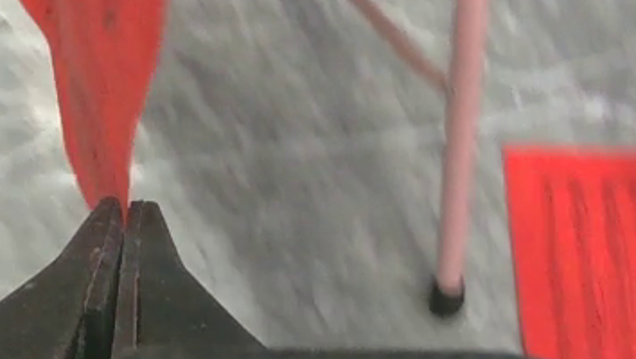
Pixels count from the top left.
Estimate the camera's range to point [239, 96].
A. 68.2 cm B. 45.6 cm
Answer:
B
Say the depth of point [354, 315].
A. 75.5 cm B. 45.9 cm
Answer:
B
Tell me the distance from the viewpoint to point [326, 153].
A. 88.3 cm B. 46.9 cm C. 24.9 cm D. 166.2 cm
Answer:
B
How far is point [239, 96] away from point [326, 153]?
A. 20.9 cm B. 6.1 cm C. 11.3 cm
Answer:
B
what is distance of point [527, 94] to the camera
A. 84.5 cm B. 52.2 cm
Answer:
B
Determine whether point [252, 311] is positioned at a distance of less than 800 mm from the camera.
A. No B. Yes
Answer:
B
